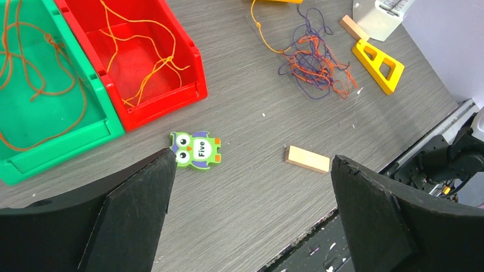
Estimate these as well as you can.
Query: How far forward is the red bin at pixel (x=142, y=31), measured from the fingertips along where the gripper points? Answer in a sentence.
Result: Depth-wise, along the approach, the red bin lies in front of the fingers by 29 cm.
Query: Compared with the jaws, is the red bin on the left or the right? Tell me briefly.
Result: The red bin lies to the gripper's left.
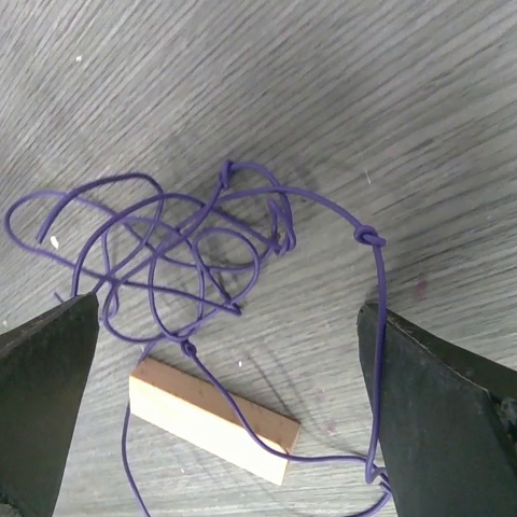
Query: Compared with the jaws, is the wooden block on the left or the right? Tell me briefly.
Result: The wooden block lies to the gripper's left.
